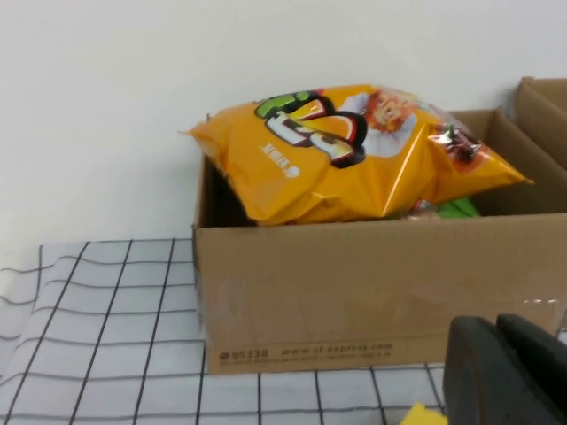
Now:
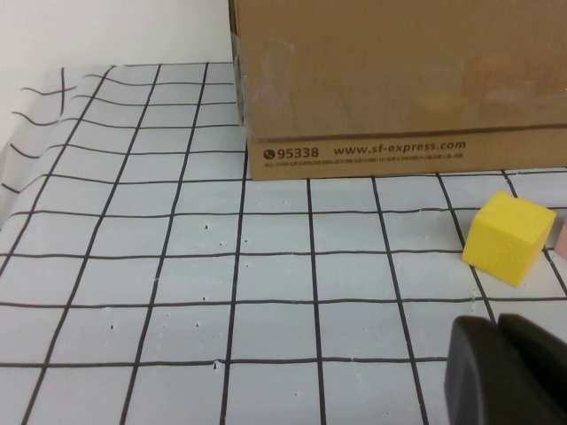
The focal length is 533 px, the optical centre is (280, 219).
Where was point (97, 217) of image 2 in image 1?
[68, 420]
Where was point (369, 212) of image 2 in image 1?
[311, 411]
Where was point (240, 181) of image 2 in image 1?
[198, 375]
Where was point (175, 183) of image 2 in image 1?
[139, 379]
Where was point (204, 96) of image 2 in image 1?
[169, 277]
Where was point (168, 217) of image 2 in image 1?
[132, 419]
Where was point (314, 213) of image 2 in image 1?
[262, 413]
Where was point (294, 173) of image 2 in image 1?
[247, 369]
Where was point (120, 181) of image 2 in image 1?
[90, 378]
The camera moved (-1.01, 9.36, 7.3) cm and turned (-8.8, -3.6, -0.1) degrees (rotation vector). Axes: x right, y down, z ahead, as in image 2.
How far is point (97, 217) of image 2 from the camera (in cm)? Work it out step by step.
In image 1: (68, 420)
Lens distortion: small
Without the rotation = (68, 420) rotated by (8.8, 3.6, 0.1) degrees = (114, 327)
Parallax in y = 327 - 217 = 110 px
Pixels from centre = 327 - 219 = 108 px
Depth = (focal length × move down - pixels from centre × move ahead) / parallax = (533 × 9.36 - 108 × 7.3) / 110 = (4988.88 - 788.4) / 110 = 4200.48 / 110 = 38.2 cm
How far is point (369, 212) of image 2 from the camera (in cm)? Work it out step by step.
In image 1: (311, 411)
Lens distortion: small
Without the rotation = (311, 411) rotated by (8.8, 3.6, 0.1) degrees = (343, 324)
Parallax in y = 324 - 212 = 112 px
Pixels from centre = 324 - 219 = 105 px
Depth = (focal length × move down - pixels from centre × move ahead) / parallax = (533 × 9.36 - 105 × 7.3) / 112 = (4988.88 - 766.5) / 112 = 4222.38 / 112 = 37.7 cm
